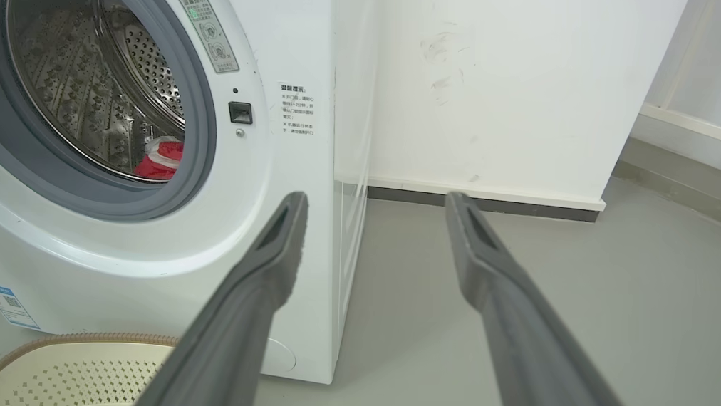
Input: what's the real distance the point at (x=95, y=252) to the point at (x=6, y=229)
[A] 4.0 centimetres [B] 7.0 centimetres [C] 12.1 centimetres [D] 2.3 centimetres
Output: C
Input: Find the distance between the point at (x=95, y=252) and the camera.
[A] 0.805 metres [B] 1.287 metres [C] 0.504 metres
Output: C
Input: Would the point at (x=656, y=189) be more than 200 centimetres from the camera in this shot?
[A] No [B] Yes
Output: A
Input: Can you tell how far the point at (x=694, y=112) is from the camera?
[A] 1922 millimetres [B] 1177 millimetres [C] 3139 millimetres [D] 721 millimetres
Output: B
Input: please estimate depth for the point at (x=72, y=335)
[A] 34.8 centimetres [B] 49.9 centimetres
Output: B
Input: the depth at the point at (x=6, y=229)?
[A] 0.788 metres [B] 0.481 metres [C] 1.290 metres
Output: B
